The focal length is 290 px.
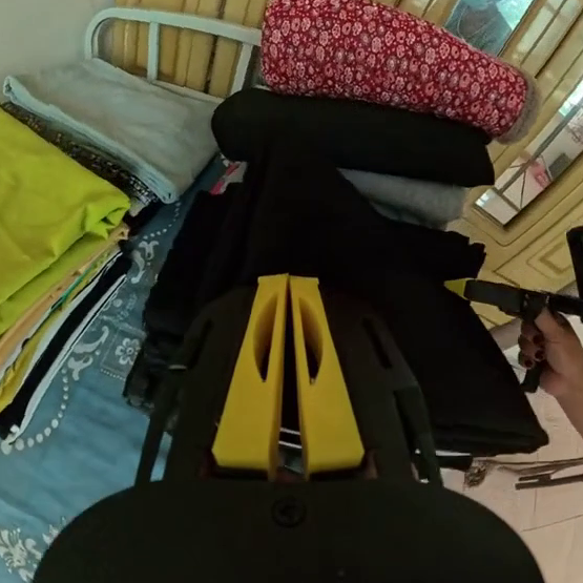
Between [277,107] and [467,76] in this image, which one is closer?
[467,76]

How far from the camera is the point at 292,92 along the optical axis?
1.635 ft

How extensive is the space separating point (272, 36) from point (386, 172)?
0.331 meters

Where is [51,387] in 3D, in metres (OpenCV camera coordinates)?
(-0.408, 0.163, 0.387)

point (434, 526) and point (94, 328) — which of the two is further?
point (94, 328)

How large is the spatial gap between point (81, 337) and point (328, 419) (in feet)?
1.779

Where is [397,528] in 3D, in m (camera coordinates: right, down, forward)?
(0.020, 0.045, 0.043)

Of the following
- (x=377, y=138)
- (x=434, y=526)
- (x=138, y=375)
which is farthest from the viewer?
(x=377, y=138)

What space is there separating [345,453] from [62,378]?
54.0 cm

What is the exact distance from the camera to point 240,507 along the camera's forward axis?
4.7 centimetres

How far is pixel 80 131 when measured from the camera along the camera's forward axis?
0.459 m

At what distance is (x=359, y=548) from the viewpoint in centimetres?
4.0

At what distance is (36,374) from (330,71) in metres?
0.723

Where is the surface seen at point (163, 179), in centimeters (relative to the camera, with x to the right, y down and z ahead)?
(-25.6, -22.4, 53.1)

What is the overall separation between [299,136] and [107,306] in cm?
47.4

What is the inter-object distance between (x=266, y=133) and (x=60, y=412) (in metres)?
0.606

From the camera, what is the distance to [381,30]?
35.2cm

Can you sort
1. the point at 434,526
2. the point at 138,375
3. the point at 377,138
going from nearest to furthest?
the point at 434,526
the point at 138,375
the point at 377,138

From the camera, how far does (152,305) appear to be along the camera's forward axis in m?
0.304

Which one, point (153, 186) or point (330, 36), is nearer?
point (330, 36)

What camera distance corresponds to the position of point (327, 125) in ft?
1.576

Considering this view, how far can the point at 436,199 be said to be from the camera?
0.522 metres

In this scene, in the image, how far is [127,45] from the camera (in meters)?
0.770
